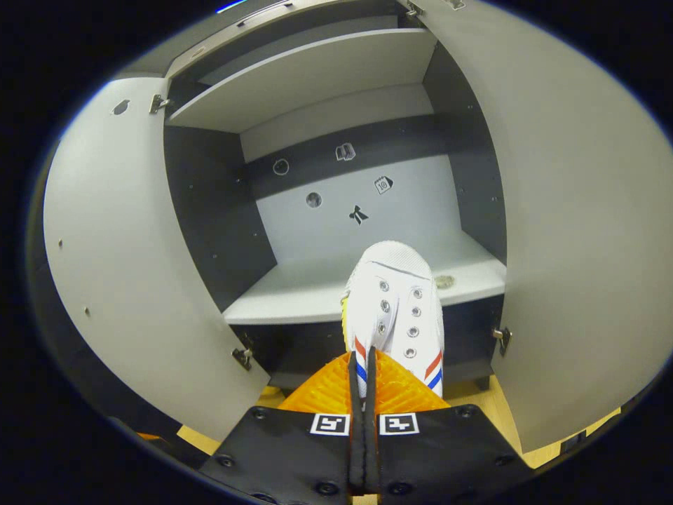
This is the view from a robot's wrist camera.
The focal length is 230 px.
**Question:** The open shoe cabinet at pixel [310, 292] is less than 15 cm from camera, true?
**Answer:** No.

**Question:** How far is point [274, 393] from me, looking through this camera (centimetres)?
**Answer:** Its depth is about 46.0 cm.

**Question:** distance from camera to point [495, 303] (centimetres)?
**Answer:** It's 27.0 cm away.

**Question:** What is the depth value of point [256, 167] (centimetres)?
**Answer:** 50.7 cm.

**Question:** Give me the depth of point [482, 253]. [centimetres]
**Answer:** Point [482, 253] sits about 31.5 cm away.

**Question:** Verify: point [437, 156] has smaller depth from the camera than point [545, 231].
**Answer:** No.

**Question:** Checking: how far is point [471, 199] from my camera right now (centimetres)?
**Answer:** The camera is 33.9 cm from point [471, 199].

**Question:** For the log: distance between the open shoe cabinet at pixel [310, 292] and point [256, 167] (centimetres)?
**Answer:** It's about 38.5 cm.

